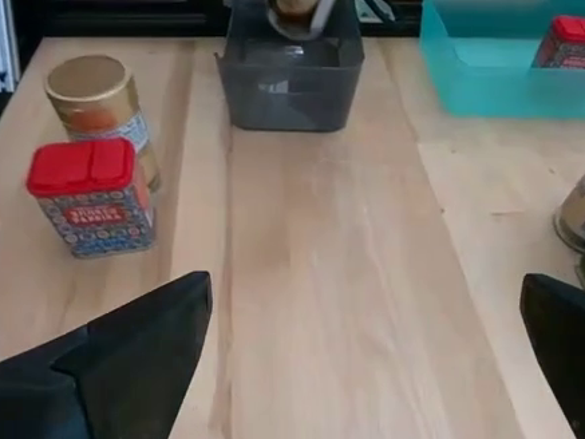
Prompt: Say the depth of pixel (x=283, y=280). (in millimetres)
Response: ~344 millimetres

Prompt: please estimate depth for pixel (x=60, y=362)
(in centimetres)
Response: ~6.4 centimetres

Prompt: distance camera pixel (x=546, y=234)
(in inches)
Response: ~14.7 inches

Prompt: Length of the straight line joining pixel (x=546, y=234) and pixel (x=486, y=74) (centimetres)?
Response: ~17.4 centimetres

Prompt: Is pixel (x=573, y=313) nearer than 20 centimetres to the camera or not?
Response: yes

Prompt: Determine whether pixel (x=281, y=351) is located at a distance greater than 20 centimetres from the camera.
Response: yes

